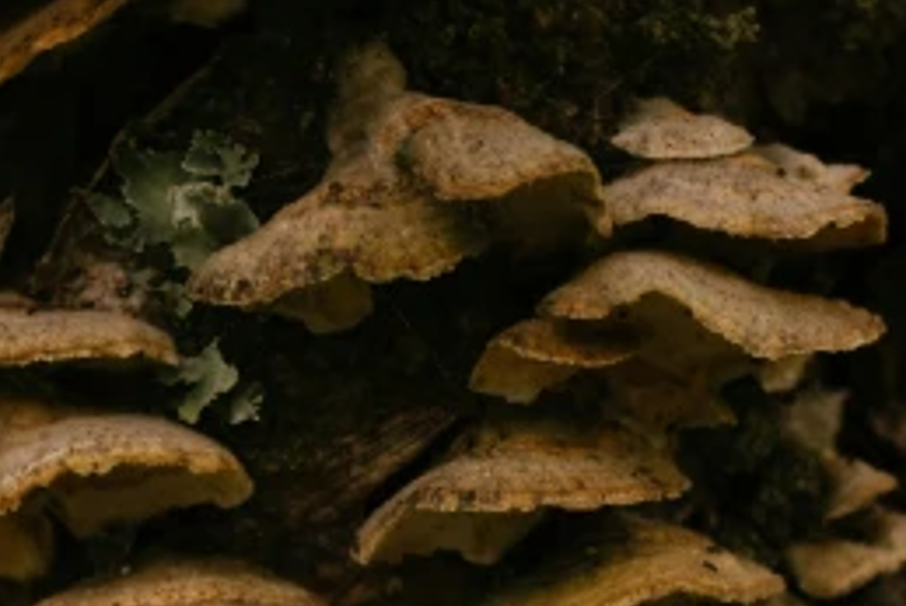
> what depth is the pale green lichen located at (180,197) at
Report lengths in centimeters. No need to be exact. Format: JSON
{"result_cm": 30}
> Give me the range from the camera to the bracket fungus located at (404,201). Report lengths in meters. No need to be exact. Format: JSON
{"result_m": 0.28}
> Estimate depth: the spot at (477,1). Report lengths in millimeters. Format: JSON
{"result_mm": 303}
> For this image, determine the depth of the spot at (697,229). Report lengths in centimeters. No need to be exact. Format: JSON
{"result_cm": 29}
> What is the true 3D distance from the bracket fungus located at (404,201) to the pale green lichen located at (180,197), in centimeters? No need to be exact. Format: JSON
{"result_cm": 3}
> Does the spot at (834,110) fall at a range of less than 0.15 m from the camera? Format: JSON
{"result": false}
